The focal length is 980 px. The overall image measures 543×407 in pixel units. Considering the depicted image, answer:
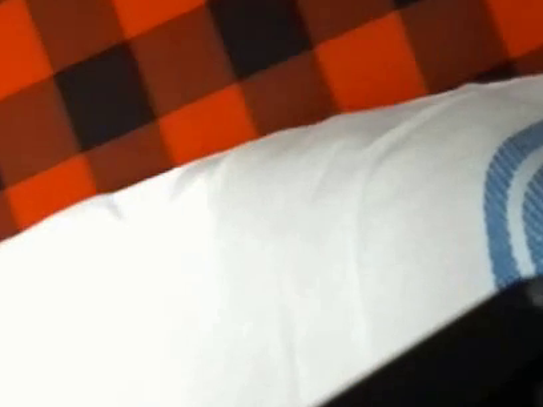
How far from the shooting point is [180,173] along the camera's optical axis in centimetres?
44.2

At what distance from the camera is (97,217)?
448 millimetres

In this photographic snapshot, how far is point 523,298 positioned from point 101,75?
0.39 m

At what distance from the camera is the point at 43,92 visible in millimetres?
495

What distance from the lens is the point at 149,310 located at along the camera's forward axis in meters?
0.44

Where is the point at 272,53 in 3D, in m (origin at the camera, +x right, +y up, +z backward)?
(0.001, 0.069, -0.458)

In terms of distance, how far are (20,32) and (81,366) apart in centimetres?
16.0

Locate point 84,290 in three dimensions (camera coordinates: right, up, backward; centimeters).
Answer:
(-7.7, -3.6, -45.3)

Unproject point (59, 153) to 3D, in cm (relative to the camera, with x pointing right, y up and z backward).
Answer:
(-9.6, 2.5, -49.5)

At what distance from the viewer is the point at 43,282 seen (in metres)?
0.46

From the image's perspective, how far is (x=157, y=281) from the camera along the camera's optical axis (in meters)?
0.44

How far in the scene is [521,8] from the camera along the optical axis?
419mm

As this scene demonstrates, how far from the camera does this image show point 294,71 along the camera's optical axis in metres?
0.46

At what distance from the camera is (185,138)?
0.47 meters

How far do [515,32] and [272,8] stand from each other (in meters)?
0.11
